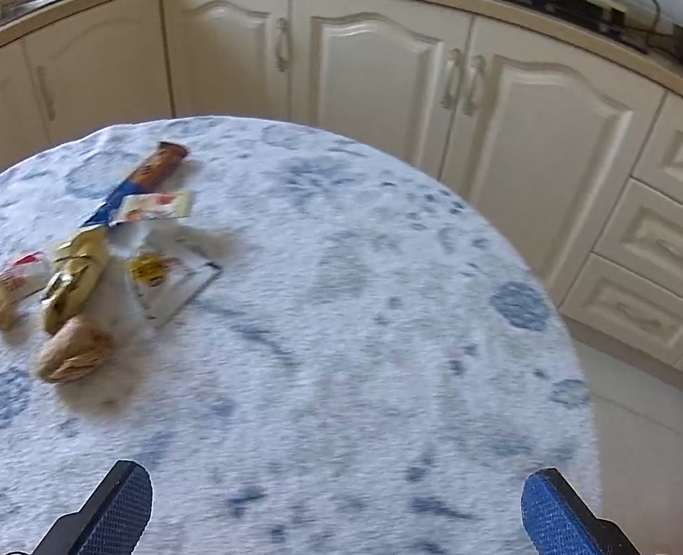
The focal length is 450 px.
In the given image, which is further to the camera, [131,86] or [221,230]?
[131,86]

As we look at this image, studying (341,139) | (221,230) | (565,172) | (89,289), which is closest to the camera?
(89,289)

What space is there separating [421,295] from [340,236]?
0.254ft

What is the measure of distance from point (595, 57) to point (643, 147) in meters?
0.222

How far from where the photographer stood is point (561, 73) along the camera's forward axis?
81.3 cm

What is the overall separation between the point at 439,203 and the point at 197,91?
42.13 inches

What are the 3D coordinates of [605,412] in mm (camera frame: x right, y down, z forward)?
(701, 335, 1048)

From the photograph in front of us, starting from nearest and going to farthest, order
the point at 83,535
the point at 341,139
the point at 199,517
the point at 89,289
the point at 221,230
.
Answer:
1. the point at 83,535
2. the point at 199,517
3. the point at 89,289
4. the point at 221,230
5. the point at 341,139

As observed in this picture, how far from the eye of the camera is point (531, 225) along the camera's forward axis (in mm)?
1088

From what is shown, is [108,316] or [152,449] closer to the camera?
[152,449]

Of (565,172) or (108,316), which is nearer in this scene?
(108,316)

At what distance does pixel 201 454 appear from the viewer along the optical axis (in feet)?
0.716

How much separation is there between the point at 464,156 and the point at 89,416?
0.995 m

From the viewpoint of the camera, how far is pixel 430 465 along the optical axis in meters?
0.223

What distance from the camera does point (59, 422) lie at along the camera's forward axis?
8.69 inches

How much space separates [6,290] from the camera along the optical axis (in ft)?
0.831

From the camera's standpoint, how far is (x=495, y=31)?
820 millimetres

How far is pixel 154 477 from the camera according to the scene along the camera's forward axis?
20.6cm

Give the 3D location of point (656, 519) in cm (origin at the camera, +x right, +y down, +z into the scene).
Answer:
(79.0, 56.4, 83.8)

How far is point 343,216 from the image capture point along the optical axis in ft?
1.188

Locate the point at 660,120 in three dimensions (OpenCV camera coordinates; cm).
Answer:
(65.9, -35.4, 76.5)

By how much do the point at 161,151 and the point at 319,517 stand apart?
319 millimetres
